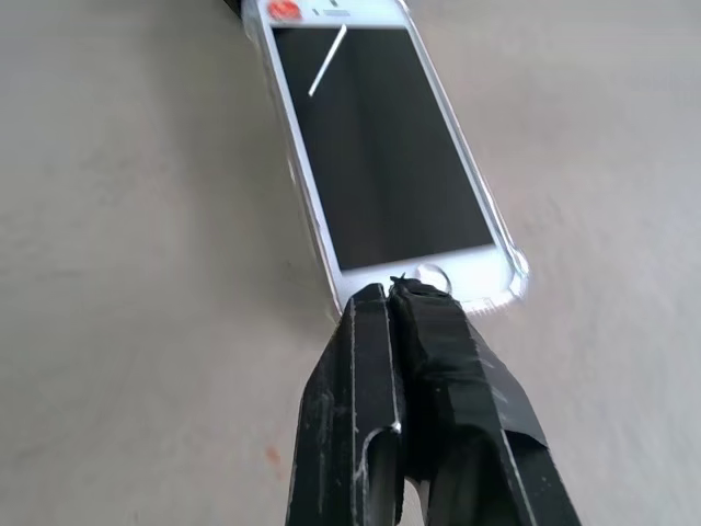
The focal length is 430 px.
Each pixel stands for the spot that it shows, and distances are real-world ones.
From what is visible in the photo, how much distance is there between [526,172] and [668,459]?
0.10 meters

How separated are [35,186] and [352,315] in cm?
12.2

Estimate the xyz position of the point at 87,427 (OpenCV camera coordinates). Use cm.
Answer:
(-6.7, 4.3, 11.1)

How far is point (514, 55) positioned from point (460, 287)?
11.4 centimetres

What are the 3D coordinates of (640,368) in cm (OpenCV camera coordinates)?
(9.1, 3.3, 13.2)

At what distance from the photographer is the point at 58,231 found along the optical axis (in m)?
0.13

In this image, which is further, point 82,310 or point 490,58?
point 490,58

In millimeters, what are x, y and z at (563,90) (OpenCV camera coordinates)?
(89, -70, 174)

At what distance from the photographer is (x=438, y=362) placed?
0.06 m

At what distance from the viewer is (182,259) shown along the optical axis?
132mm

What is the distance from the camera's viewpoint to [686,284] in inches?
5.72

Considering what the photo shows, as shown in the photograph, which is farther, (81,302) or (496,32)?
(496,32)

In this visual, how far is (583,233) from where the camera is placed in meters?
0.15

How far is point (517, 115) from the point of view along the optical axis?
0.544 feet

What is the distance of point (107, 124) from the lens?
5.84 inches

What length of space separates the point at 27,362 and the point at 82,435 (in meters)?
0.03

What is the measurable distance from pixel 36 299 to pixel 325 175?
9.1 centimetres

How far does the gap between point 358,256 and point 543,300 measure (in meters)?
0.06

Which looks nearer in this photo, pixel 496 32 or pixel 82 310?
pixel 82 310

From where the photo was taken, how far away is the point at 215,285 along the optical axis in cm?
12.9

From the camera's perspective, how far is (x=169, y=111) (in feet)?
0.50
